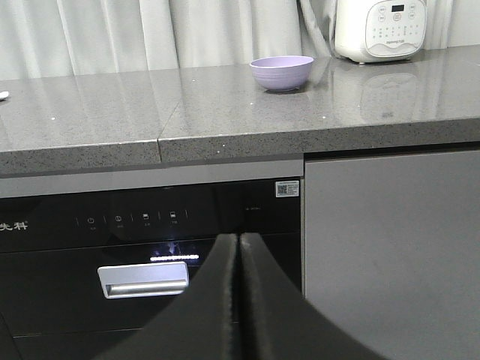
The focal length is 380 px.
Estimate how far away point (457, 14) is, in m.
1.11
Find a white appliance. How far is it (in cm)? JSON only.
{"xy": [376, 30], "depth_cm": 92.1}
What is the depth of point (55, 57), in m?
1.17
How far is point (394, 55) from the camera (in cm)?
95.1
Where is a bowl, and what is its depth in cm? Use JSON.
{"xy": [277, 73], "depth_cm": 74.2}
